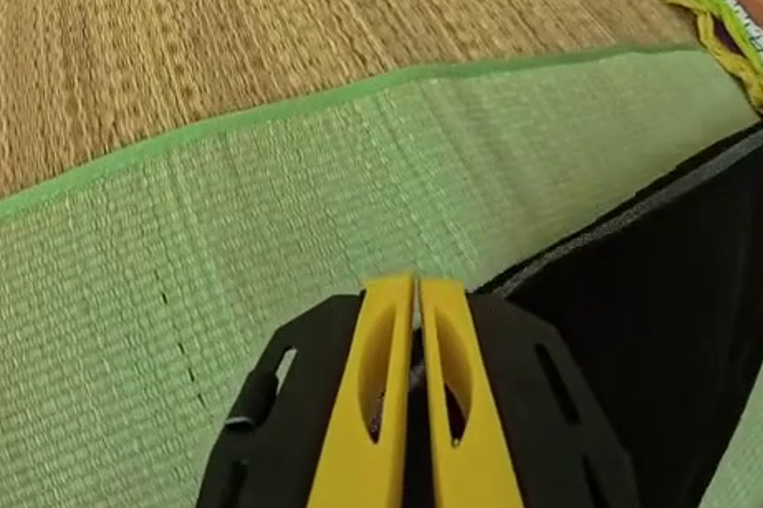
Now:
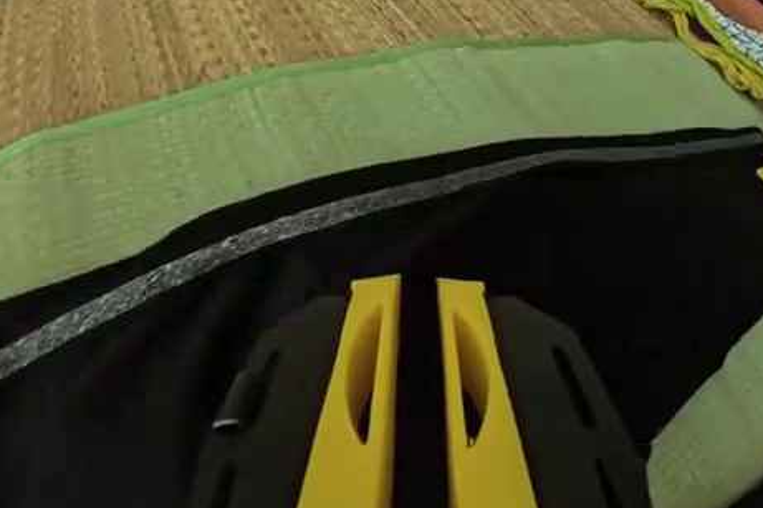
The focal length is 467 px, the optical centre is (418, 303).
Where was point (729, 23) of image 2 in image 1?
[760, 35]
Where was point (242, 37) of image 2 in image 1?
[164, 71]
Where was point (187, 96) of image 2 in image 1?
[96, 168]
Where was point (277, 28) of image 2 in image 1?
[209, 56]
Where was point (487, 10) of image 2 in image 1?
[477, 14]
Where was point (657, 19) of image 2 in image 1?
[679, 18]
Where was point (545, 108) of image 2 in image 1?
[532, 162]
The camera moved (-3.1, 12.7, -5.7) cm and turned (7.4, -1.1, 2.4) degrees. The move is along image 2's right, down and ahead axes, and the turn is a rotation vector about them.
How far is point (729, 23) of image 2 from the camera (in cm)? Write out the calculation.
Same point in image 1: (760, 35)
Lens distortion: too large to triangulate
Estimated depth ≈ 61.7 cm
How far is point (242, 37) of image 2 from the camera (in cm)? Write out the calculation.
Same point in image 1: (164, 71)
Lens distortion: too large to triangulate
Estimated depth ≈ 39.9 cm
